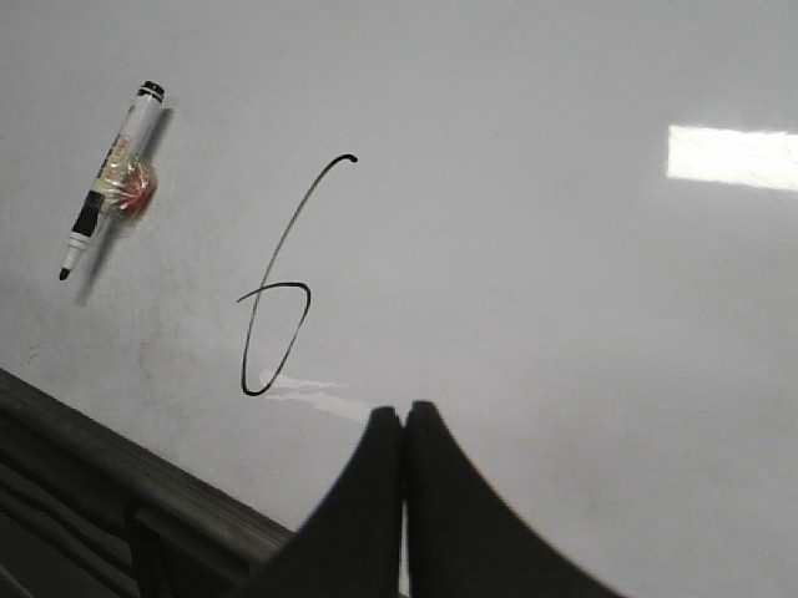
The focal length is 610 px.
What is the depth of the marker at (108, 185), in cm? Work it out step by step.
Real size: about 14.4 cm
Edge pixels: (62, 279), (158, 84)
Size in pixels = sqrt((158 - 62)^2 + (279 - 84)^2) = 217 px
Depth = focal length * real size / size in pixels = 610 * 14.4 / 217 = 40.5 cm
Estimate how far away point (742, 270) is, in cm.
22.9
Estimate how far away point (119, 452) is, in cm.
34.6
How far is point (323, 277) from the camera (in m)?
0.320
